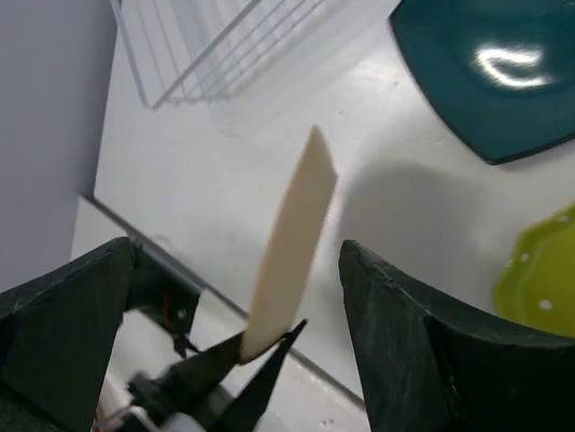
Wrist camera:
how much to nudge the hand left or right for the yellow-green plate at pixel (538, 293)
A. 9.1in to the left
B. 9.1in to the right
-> B
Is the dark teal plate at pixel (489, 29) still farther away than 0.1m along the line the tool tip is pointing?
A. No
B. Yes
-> B
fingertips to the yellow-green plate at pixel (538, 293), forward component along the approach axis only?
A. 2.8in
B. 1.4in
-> A
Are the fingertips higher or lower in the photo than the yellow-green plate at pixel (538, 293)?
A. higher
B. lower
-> A
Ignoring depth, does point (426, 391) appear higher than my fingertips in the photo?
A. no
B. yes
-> A
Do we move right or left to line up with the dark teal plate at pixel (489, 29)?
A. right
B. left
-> A
